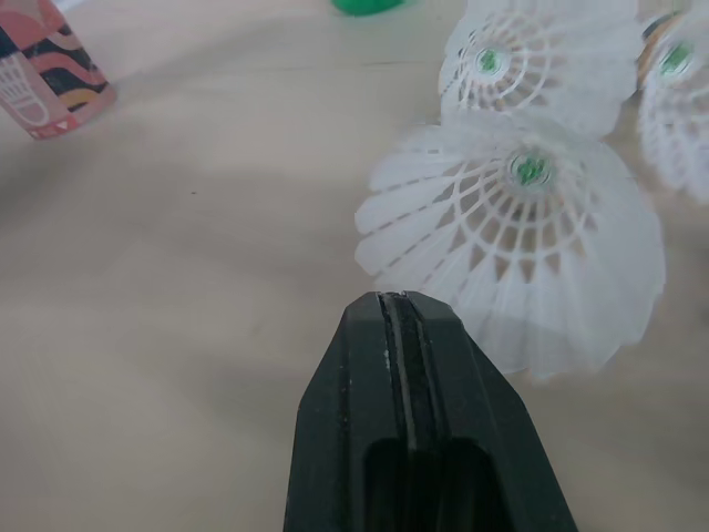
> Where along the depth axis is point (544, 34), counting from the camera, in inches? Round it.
6 inches
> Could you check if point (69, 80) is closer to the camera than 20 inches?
yes
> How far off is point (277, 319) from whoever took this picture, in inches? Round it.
5 inches
